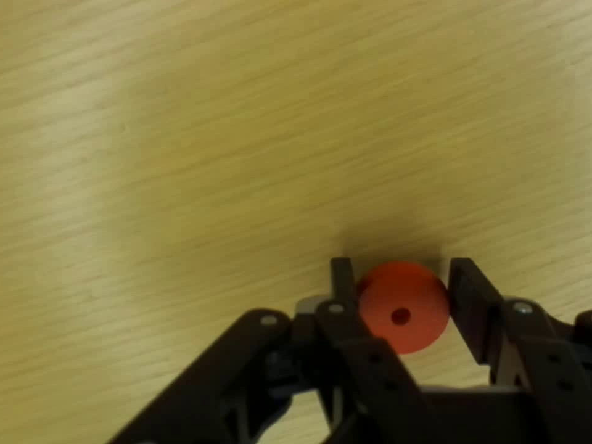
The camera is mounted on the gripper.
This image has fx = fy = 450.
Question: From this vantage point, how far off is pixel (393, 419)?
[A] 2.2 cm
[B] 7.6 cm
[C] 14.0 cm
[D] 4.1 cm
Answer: B

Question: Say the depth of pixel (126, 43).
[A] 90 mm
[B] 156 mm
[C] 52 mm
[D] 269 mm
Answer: B

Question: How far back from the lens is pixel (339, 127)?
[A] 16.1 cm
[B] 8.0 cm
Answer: A

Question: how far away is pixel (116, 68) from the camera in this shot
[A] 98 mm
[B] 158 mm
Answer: B

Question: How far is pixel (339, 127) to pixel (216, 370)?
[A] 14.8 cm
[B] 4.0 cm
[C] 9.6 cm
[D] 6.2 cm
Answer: C

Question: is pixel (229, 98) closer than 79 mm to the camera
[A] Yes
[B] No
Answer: B

